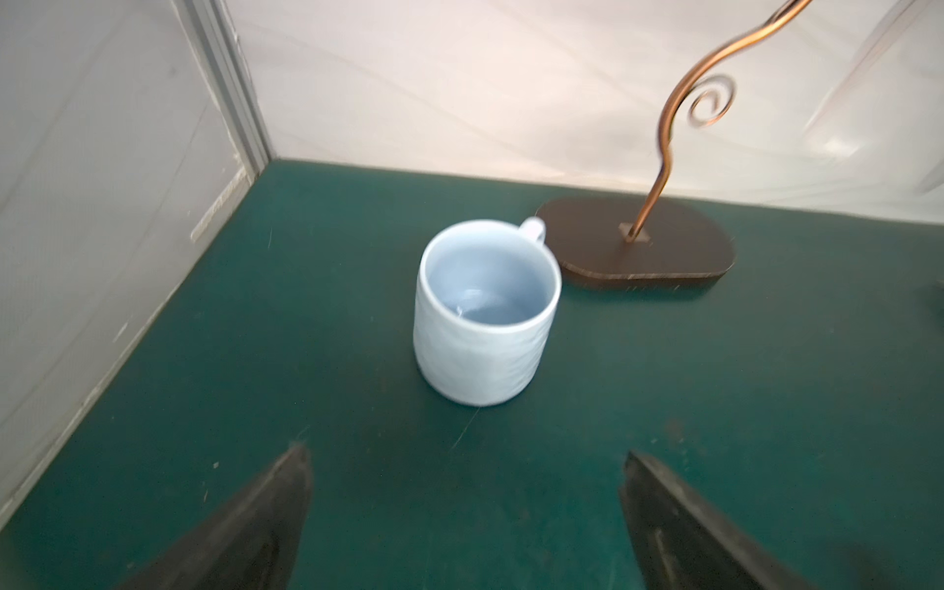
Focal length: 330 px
- Forward distance along the gripper's axis, fingertips to the light blue mug at 483,312 in cm? A rough figure will do. Use a full sentence.
- The gripper's remaining advance to be level with the light blue mug at 483,312 is 17 cm.
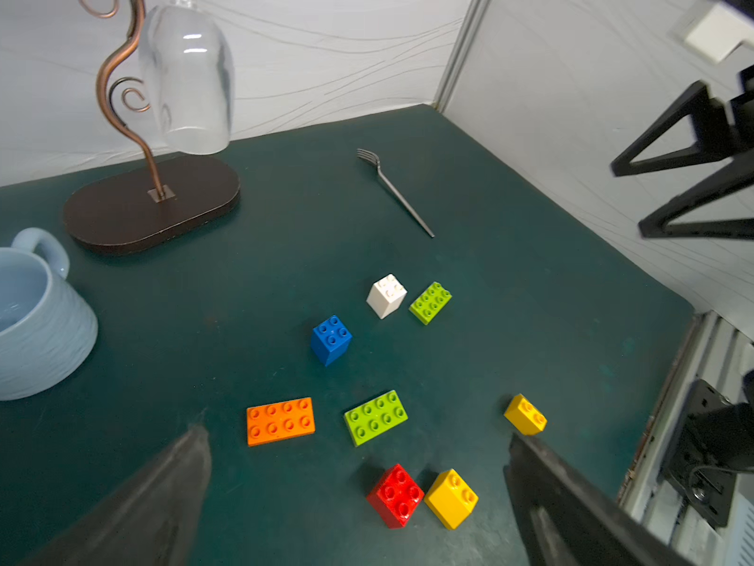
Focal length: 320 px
- Forward distance along the gripper's axis, fingertips to the yellow brick at 451,499 in cm? A rough figure will do. Use a full sentence.
- The gripper's remaining advance to be level with the yellow brick at 451,499 is 11 cm.
